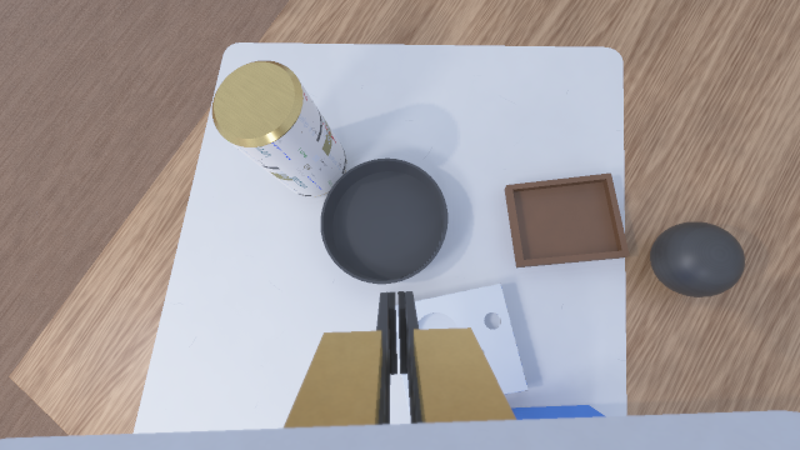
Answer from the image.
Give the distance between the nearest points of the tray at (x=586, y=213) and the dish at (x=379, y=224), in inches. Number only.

2.1

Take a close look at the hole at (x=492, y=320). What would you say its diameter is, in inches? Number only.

0.5

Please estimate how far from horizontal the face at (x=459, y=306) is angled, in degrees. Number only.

0

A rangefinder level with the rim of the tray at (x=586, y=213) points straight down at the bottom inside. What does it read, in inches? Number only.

0.3

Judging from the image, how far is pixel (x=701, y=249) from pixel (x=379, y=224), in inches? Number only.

9.6

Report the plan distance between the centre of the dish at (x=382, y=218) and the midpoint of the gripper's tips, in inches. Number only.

3.6

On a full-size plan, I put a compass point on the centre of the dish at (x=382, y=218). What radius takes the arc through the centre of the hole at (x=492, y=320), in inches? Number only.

4.9

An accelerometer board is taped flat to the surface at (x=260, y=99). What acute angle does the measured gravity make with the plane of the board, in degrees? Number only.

90

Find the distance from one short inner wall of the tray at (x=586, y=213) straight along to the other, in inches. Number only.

3.1

